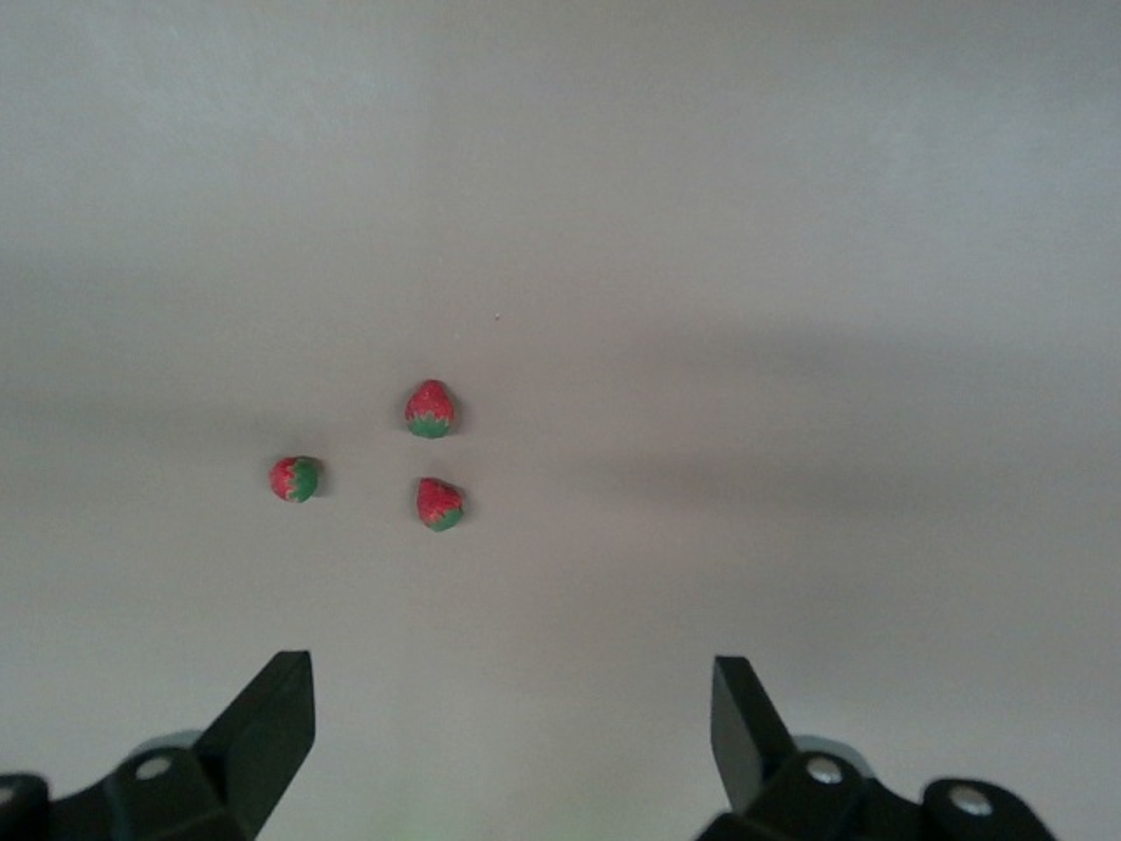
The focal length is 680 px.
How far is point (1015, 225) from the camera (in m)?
0.446
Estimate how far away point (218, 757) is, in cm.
11.2
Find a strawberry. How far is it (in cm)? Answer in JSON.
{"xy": [430, 412], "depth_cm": 44.4}
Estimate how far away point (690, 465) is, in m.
0.494
